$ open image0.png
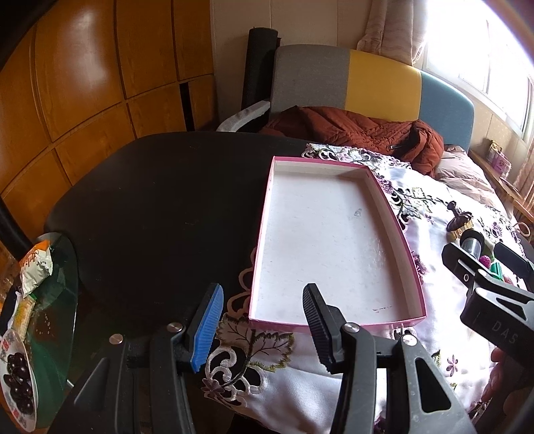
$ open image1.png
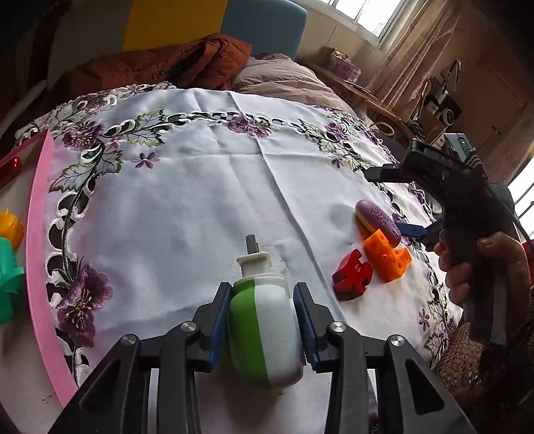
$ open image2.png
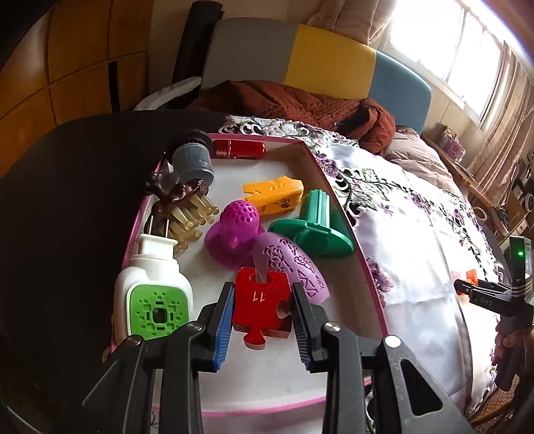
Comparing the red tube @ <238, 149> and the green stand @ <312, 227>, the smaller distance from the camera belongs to the green stand.
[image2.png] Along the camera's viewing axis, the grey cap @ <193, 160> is 18.4 cm out.
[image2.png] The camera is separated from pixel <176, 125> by 32.3 cm.
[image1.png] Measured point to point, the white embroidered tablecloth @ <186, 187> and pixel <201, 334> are 13.6 cm apart.
